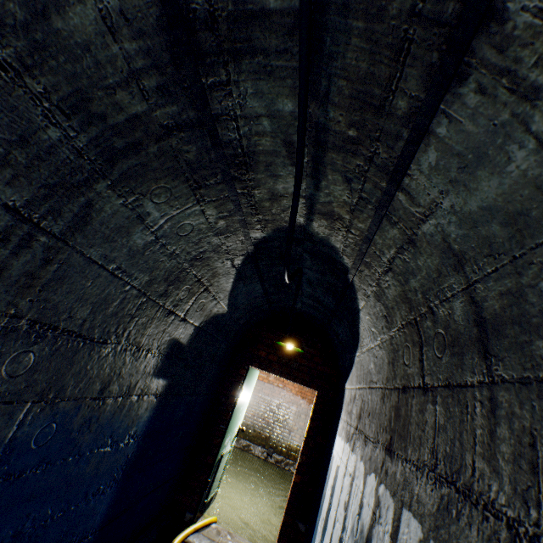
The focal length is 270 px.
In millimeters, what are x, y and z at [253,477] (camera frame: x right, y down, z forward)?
(-462, 5207, 6871)

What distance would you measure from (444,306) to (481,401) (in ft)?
1.27

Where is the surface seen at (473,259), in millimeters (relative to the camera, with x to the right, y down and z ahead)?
(699, -43, 938)

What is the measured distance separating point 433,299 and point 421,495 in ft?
2.59

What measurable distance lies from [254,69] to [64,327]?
1409mm

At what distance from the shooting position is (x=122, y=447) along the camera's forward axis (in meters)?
2.06

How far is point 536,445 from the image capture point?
646 millimetres

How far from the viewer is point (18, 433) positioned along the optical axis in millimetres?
1224

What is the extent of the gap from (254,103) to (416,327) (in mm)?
1325

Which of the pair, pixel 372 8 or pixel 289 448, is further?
pixel 289 448

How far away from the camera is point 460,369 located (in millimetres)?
1013

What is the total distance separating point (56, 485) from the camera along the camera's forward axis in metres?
1.53

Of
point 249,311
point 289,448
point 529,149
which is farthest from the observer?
point 289,448

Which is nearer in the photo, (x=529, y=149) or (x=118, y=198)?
(x=529, y=149)

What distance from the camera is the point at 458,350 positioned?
3.40ft

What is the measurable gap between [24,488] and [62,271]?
3.64 feet

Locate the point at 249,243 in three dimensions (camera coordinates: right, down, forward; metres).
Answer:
(-0.17, -0.22, 2.19)

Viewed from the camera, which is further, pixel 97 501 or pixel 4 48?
pixel 97 501

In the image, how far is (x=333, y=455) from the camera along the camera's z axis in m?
3.00

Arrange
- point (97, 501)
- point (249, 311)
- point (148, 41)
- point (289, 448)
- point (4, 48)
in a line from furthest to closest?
point (289, 448) → point (249, 311) → point (97, 501) → point (148, 41) → point (4, 48)

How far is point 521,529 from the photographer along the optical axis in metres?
0.63

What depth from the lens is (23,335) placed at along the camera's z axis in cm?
112

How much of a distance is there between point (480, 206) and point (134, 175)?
138 centimetres
